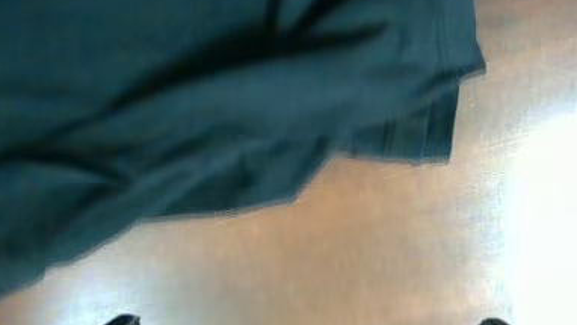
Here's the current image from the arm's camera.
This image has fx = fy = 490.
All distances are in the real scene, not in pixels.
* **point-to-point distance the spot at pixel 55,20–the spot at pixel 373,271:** 27.6 cm
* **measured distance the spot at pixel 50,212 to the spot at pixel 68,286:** 7.4 cm
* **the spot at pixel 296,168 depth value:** 31.6 cm
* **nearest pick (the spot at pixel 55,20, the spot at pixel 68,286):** the spot at pixel 55,20
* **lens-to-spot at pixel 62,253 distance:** 35.9 cm
